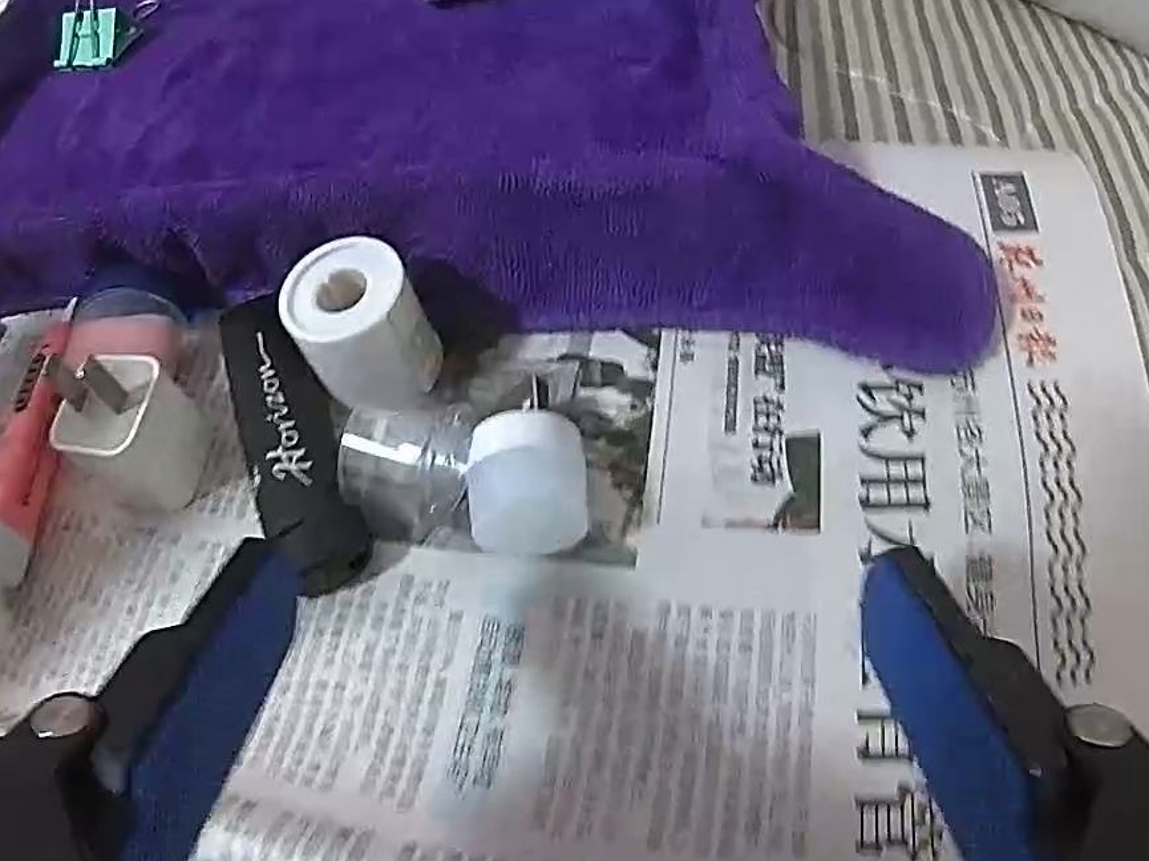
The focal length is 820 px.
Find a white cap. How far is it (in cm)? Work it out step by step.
Pixel: (484, 473)
Edges: (523, 408), (530, 555)
Size in pixels = sqrt((530 - 523)^2 + (555 - 408)^2) = 147 px
Actual size: about 2.9 cm
Depth = focal length * actual size / size in pixels = 820 * 2.9 / 147 = 16.2 cm
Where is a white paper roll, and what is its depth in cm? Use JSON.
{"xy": [360, 316], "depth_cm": 16.4}
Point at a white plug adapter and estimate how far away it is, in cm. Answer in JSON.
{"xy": [128, 429], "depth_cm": 15.7}
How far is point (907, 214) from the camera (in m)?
0.159
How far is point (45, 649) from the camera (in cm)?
15.2
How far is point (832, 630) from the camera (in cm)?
14.1
